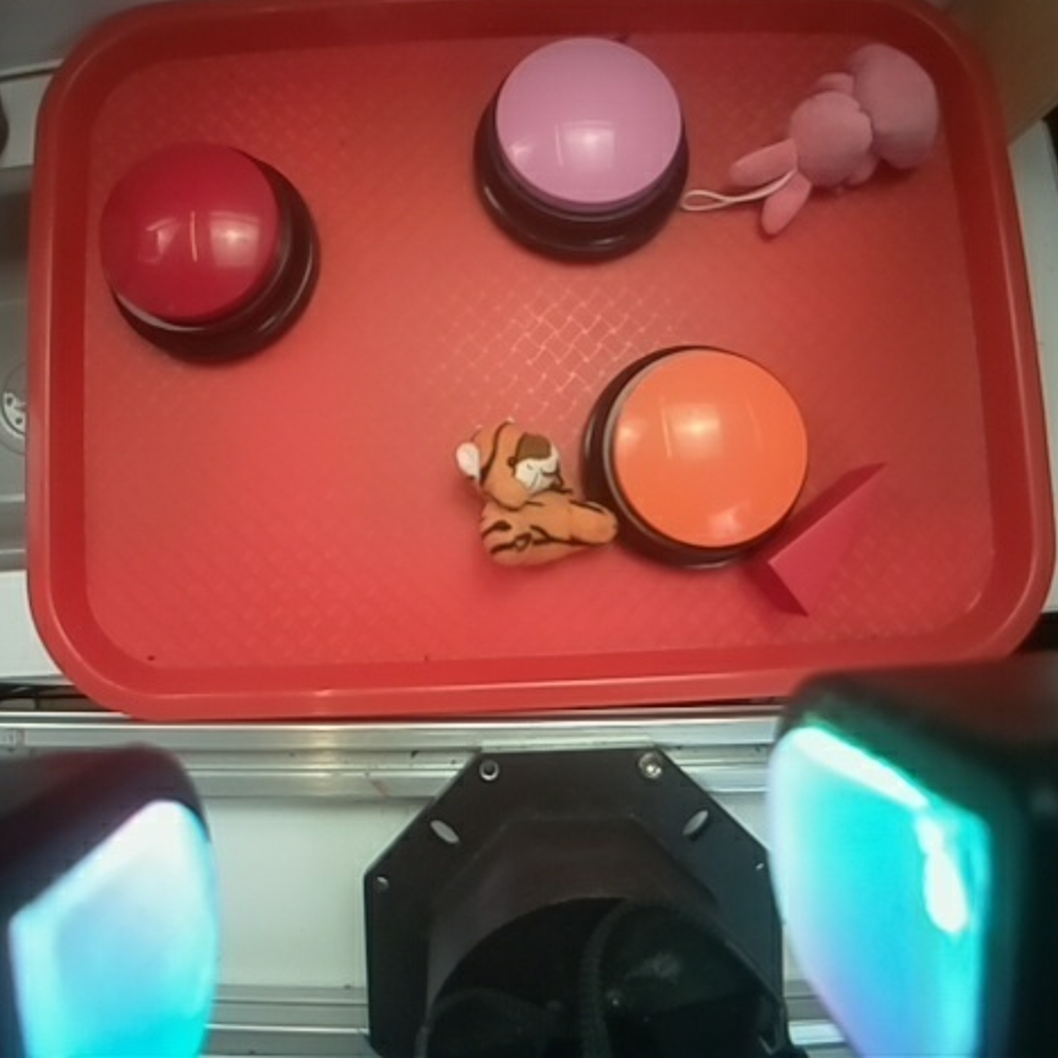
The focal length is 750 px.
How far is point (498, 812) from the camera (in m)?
0.270
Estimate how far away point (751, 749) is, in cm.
28.5
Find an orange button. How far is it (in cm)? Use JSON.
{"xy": [708, 435], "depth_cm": 27.0}
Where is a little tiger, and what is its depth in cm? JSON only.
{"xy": [539, 521], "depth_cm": 27.3}
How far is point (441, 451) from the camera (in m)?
0.303
